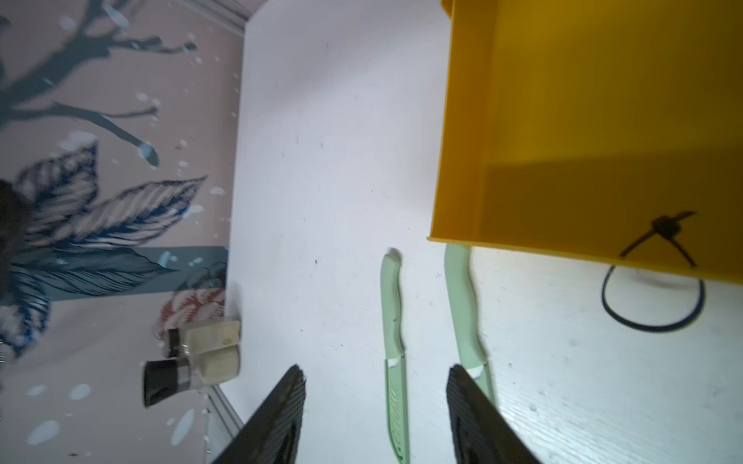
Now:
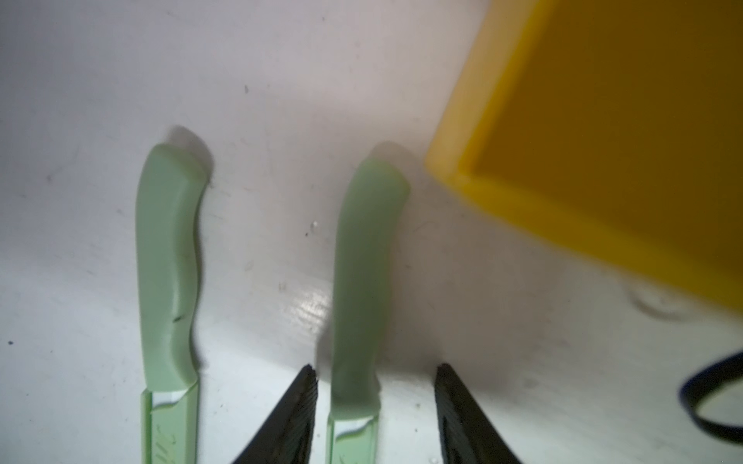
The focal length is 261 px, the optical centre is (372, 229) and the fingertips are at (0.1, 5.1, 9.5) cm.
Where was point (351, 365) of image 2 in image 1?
[464, 335]
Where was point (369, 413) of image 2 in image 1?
[481, 363]
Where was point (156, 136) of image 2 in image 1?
[384, 252]
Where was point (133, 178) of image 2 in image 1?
[378, 268]
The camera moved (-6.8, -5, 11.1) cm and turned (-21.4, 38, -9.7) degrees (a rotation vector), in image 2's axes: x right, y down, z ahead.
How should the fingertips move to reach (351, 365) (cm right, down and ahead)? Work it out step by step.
In image 1: (464, 335)
Lens distortion: small
Without the rotation = (464, 335) rotated by (21.4, -38, 9.7) degrees = (273, 228)
Disparity in y = 228 - 365 = -137 px
Pixels from centre = 228 - 229 = -1 px
Depth = (focal length * move down - pixels from centre * move ahead) / disparity = (261 * (-5) - (-1) * 11.1) / (-137) = (-1305 - (-11.1)) / (-137) = -1293.9 / (-137) = 9.4 cm
Right of the camera ~ -0.8 cm
Down from the camera ~ 4.6 cm
Offset = (right, down, depth) - fingertips = (-0.8, 4.6, 9.4) - (0.1, 5.1, 9.5) = (-0.9, -0.5, -0.1) cm
Would closing now pinch that exact spot? yes
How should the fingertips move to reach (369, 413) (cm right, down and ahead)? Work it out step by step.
In image 1: (481, 363)
Lens distortion: small
Without the rotation = (481, 363) rotated by (21.4, -38, 9.7) degrees = (284, 251)
Disparity in y = 251 - 413 = -162 px
Pixels from centre = 251 - 229 = 22 px
Depth = (focal length * move down - pixels from centre * move ahead) / disparity = (261 * (-5) - 22 * 11.1) / (-162) = (-1305 - 244.2) / (-162) = -1549.2 / (-162) = 9.6 cm
Right of the camera ~ -0.1 cm
Down from the camera ~ 6.4 cm
Offset = (right, down, depth) - fingertips = (-0.1, 6.4, 9.6) - (0.1, 5.1, 9.5) = (-0.2, 1.3, 0.1) cm
Would closing now pinch that exact spot? maybe
